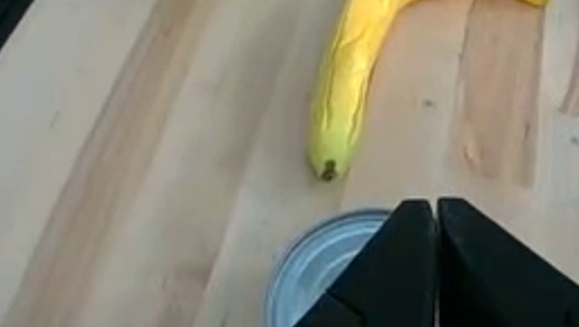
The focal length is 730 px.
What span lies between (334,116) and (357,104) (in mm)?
13

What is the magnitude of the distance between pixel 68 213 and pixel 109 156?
3.2 centimetres

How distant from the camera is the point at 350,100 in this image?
33.3 cm

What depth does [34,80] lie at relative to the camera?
1.233 ft

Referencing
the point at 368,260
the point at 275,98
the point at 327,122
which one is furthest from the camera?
the point at 275,98

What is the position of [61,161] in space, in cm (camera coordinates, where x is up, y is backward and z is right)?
(0.2, -34.9, -10.2)

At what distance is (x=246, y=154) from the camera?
13.78 inches

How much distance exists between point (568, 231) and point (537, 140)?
50 mm

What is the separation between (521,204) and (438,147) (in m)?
0.048

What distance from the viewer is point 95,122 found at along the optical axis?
361 mm

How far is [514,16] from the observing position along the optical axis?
0.397 meters

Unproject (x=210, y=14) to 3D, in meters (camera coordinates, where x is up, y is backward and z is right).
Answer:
(0.081, -0.400, -0.041)

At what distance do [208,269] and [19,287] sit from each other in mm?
76

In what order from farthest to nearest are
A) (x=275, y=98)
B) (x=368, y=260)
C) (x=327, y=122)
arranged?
1. (x=275, y=98)
2. (x=327, y=122)
3. (x=368, y=260)

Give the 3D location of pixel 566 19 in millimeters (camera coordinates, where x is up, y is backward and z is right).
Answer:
(82, -396, 157)

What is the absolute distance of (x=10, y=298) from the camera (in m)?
0.314

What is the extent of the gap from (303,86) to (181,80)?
0.061 metres

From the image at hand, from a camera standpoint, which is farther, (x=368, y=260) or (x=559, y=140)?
(x=559, y=140)

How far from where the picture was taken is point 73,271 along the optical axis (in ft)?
1.050

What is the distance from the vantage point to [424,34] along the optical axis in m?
0.390

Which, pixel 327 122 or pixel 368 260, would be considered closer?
pixel 368 260

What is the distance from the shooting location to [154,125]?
360mm
